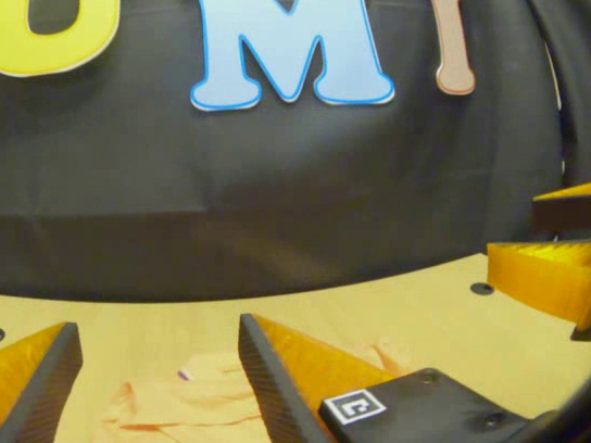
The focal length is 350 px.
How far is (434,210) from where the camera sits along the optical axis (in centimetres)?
65.8

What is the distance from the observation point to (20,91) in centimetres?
38.9

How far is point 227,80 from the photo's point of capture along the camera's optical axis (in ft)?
1.64

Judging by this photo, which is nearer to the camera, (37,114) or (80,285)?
(37,114)

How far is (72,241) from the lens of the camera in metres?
0.48

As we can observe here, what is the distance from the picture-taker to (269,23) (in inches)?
19.50

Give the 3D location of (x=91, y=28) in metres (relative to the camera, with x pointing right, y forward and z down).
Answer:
(-0.306, 0.408, -0.359)

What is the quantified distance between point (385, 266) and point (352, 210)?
0.497ft

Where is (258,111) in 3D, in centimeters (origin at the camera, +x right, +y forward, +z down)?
(-5.3, 52.8, -19.7)

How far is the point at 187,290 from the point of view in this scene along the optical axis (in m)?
0.56

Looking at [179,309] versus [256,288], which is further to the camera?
[256,288]

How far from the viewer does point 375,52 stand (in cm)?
56.2

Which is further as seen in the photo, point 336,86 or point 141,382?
point 336,86

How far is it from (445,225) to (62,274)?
0.73 metres

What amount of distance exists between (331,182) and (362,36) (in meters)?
0.31

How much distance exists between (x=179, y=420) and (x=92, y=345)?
0.647ft

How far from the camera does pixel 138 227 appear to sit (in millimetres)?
505

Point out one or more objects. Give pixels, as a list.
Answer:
- pale wooden table (438, 324)
